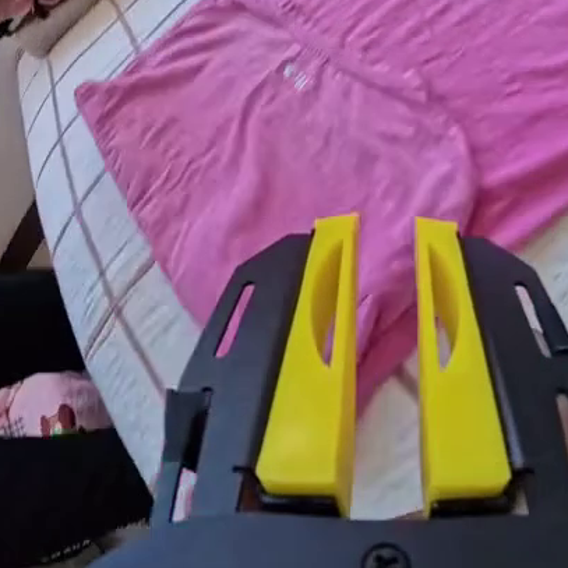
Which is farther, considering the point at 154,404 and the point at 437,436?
the point at 154,404

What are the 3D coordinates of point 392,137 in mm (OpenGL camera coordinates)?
(89, 127, -312)

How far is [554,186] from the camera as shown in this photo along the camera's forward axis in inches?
9.41

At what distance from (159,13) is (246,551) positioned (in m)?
0.74

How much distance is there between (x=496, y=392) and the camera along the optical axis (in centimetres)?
6.6

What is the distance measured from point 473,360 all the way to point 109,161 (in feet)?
1.75

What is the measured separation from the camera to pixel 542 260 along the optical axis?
0.24m

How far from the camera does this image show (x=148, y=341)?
1.316ft

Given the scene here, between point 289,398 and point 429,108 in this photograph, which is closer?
point 289,398

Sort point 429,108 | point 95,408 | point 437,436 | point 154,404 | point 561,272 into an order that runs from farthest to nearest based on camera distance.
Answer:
point 95,408 → point 154,404 → point 429,108 → point 561,272 → point 437,436

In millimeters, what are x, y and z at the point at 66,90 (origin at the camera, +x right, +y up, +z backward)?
(-437, 353, -659)

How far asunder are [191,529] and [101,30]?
894 millimetres

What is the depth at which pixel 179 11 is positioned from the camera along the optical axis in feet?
1.74

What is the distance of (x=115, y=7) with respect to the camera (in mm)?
674

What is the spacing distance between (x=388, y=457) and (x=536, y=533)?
0.813ft

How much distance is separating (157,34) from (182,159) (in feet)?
0.96

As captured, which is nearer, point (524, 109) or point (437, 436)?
point (437, 436)

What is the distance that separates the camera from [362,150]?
32.4 centimetres

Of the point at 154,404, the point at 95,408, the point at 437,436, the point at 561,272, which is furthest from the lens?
the point at 95,408

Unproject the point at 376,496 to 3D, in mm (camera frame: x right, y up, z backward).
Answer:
(62, -161, -266)

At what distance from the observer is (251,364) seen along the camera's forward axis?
83mm

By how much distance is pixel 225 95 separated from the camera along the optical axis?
16.56 inches
